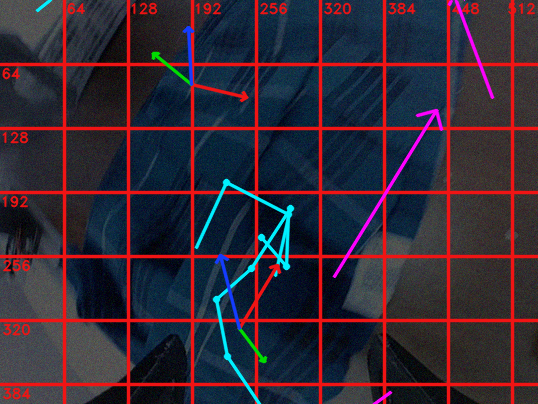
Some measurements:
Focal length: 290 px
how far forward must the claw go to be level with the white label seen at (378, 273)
About 68 millimeters.
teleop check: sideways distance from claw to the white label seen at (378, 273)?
62 millimeters to the right.
